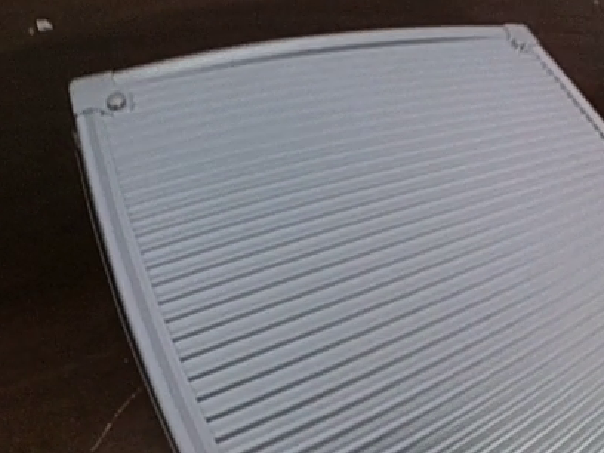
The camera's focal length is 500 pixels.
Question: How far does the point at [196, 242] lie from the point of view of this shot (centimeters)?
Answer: 12.2

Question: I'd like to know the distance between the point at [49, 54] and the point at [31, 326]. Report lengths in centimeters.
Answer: 12.1

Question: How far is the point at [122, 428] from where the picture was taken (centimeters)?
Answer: 18.7

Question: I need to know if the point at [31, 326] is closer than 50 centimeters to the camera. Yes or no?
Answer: Yes

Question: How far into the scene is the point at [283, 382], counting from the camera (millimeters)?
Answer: 107

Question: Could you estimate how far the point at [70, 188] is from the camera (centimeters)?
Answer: 19.9

